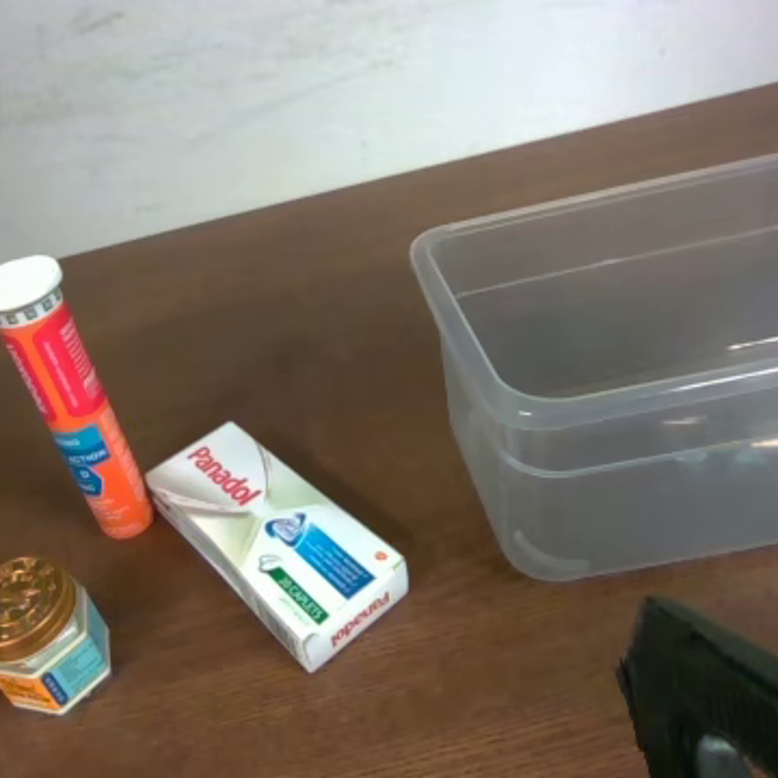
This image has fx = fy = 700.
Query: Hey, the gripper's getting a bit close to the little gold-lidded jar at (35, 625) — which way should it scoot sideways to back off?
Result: Right.
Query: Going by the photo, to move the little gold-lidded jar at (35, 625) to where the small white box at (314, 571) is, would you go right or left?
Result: Right.
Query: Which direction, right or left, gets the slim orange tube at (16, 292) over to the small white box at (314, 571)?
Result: Right.
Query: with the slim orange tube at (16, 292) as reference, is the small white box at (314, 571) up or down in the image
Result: Down.
